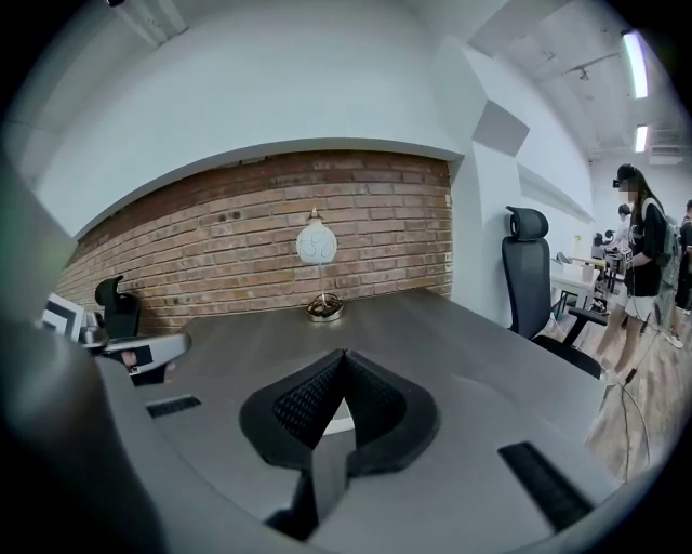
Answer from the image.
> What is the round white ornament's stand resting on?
The grey table
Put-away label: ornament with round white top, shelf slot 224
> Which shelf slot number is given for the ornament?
Slot 224
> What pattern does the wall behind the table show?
It has rows of bricks with pale mortar lines between them.
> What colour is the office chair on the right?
The office chair on the right is black.
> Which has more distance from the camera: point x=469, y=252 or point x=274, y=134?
point x=469, y=252
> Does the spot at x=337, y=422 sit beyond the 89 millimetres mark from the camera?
yes
